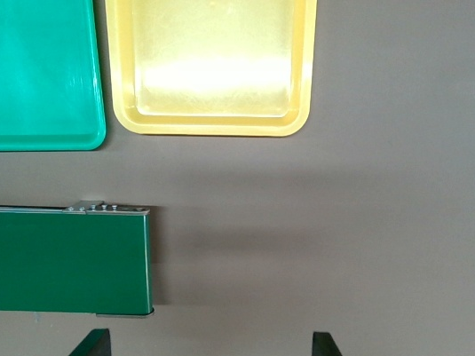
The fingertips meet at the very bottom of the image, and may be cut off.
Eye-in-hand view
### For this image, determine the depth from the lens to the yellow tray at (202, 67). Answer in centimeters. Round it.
47 centimeters

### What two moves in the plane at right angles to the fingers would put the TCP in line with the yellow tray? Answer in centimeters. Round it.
left: 3 centimeters, then up: 23 centimeters

